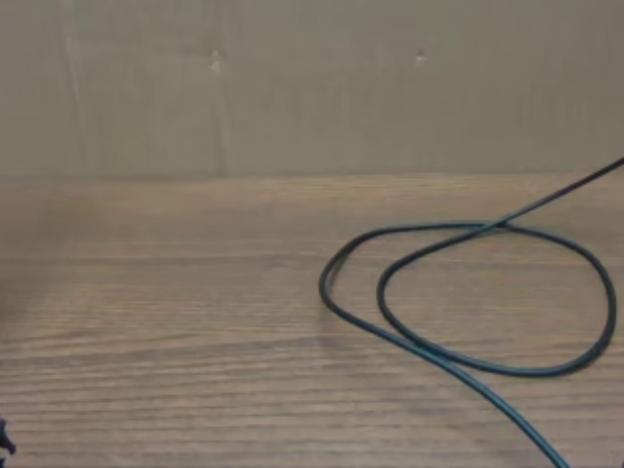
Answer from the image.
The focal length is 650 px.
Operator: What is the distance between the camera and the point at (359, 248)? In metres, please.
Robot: approx. 0.503 metres
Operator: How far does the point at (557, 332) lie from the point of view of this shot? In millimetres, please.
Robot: approx. 397 millimetres
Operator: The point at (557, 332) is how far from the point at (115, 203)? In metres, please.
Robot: approx. 0.409 metres
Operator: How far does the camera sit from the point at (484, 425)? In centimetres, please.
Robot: approx. 33.5 centimetres
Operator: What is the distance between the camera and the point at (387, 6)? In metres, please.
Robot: approx. 0.558 metres
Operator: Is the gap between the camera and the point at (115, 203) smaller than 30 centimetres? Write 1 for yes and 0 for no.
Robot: 0
